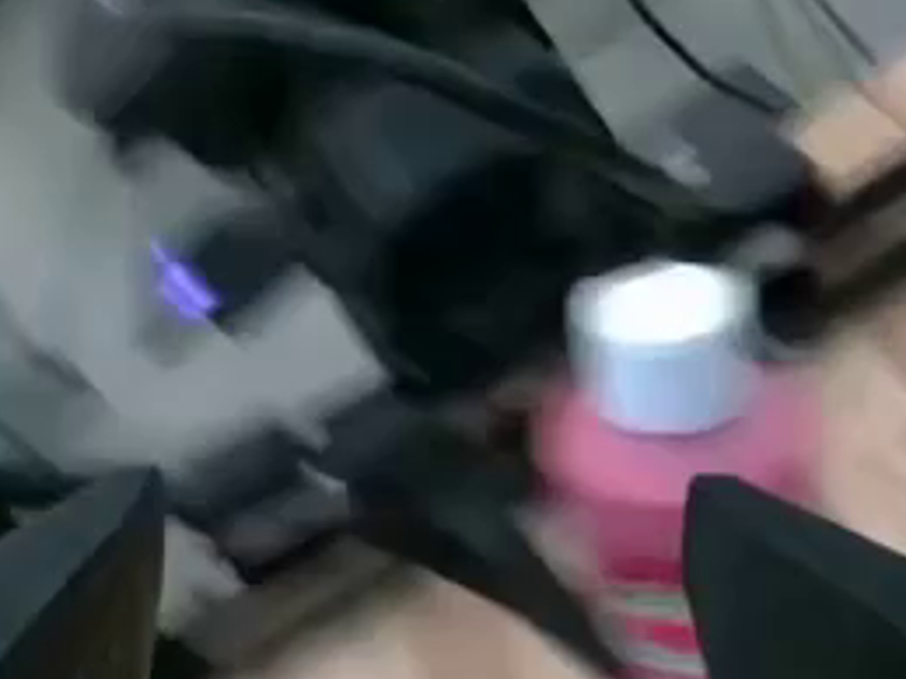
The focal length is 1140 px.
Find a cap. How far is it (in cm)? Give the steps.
Position in the image: (662, 313)
Endpoints: (571, 356), (745, 341)
Apparent span = sqrt((745 - 571)^2 + (356 - 341)^2) = 175 px
Real span ≈ 3.2 cm
Distance from the camera = focal length * real span / apparent span = 1140 * 3.2 / 175 = 20.8 cm
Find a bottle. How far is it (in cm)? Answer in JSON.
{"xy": [673, 411], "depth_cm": 20.8}
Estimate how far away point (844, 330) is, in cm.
59.1
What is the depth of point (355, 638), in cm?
67.7
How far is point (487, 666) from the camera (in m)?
0.596
